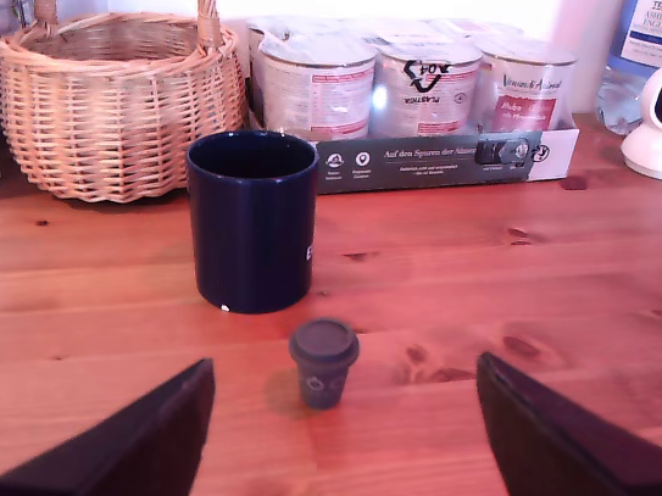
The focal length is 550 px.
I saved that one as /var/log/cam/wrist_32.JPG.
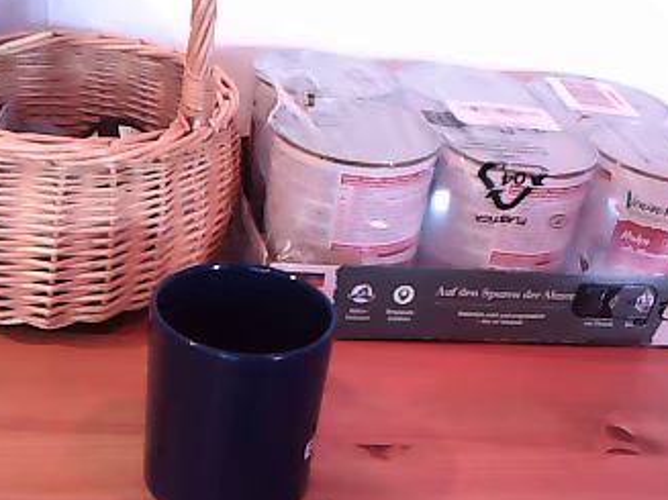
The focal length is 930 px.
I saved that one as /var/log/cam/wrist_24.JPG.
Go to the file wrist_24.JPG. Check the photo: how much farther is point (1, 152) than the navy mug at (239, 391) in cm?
Relative to the navy mug at (239, 391), point (1, 152) is further back by 8.9 centimetres.
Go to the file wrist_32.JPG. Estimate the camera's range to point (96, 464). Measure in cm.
Relative to the camera, point (96, 464) sits at a depth of 8.4 centimetres.
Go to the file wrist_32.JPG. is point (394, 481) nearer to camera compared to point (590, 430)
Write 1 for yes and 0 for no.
0
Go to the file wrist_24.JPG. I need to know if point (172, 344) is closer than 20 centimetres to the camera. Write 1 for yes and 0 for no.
0
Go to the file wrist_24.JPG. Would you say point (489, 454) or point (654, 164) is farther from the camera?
Checking point (489, 454) against point (654, 164), the farther from the camera turns out to be point (654, 164).
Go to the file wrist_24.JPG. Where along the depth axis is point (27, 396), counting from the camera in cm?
Point (27, 396) appears at a camera distance of 47.7 centimetres.
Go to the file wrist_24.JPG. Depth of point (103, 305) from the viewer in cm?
The z-distance from the camera to point (103, 305) is 52.0 centimetres.
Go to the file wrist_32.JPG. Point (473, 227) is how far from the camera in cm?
Looking through the camera, point (473, 227) is about 47.8 centimetres away.
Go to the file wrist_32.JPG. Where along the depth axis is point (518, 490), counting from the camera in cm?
The z-distance from the camera to point (518, 490) is 11.0 centimetres.
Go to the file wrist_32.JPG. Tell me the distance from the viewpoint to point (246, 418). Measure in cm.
The distance from the camera to point (246, 418) is 28.7 centimetres.
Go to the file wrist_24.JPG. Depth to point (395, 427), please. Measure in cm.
From where the picture was taken, point (395, 427) is about 50.2 centimetres away.
